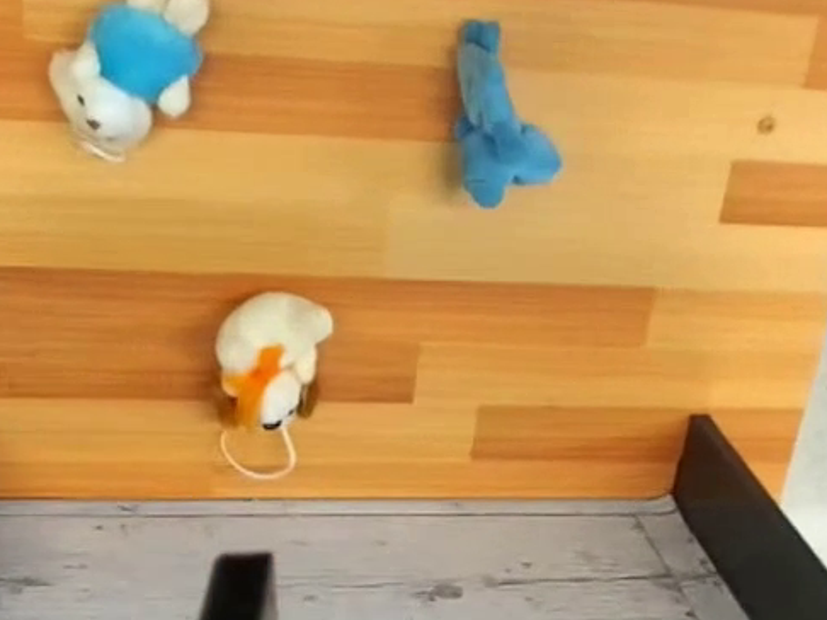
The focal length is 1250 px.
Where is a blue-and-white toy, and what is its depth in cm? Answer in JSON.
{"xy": [125, 72], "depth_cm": 45.9}
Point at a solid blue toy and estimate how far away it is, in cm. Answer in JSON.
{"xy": [511, 157], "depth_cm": 49.0}
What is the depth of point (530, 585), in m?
0.55
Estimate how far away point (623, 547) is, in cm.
58.1
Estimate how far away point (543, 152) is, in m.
0.50
